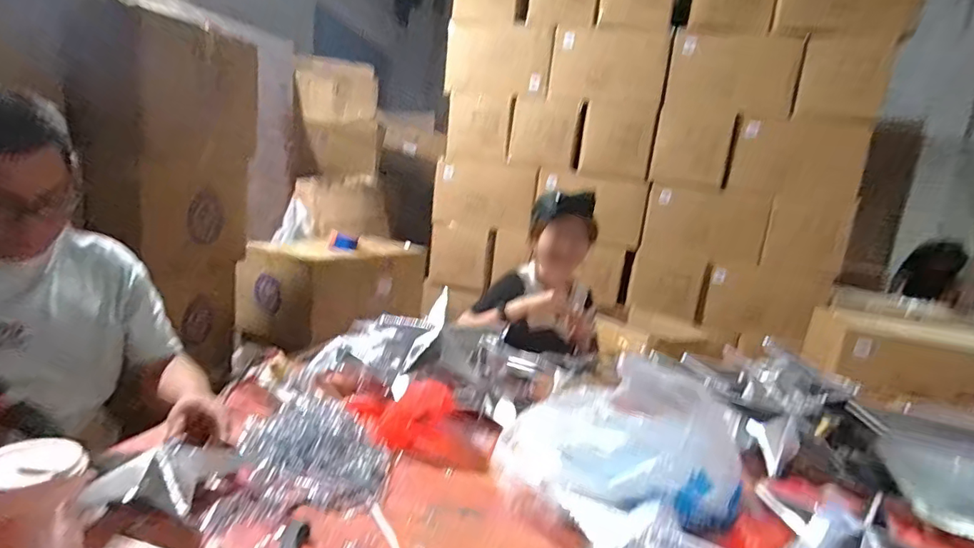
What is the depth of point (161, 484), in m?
0.681
